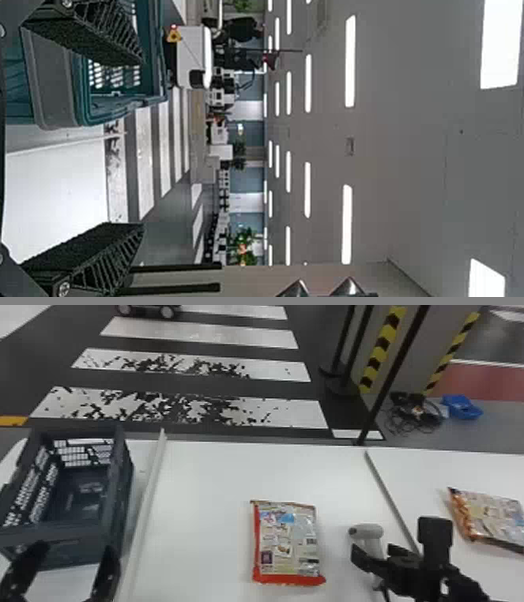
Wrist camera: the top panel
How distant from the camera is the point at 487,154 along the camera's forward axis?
1988 mm

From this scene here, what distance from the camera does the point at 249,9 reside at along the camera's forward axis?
12509 mm

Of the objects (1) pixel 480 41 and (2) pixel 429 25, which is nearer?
(1) pixel 480 41

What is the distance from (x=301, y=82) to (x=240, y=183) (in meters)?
6.86

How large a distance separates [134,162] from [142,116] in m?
0.57

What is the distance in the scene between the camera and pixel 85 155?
0.55 meters

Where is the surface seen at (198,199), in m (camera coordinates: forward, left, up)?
(7.844, 1.710, -1.362)

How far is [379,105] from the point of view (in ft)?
11.44

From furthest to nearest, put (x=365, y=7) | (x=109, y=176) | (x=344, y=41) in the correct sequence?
(x=344, y=41) > (x=365, y=7) > (x=109, y=176)

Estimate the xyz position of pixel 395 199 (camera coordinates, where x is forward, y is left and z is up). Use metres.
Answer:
(3.151, -1.400, -0.537)

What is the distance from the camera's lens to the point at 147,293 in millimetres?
2262

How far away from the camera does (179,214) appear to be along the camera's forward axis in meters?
5.21

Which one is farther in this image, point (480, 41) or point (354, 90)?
point (354, 90)

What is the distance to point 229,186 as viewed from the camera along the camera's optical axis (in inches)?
517.64

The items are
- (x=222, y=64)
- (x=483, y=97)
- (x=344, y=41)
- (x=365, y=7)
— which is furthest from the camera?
(x=222, y=64)

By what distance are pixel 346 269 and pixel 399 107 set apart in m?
1.76

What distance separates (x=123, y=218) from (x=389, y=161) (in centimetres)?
276.5

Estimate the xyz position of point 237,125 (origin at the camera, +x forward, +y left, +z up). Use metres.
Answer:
(12.774, 1.069, 0.976)

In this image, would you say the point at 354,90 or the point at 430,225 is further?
the point at 354,90

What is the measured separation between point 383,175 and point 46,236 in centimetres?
342.8

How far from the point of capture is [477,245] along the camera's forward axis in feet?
6.84

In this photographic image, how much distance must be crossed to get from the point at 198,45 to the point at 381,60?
2.17 meters

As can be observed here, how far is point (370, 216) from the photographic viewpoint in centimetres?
368.7
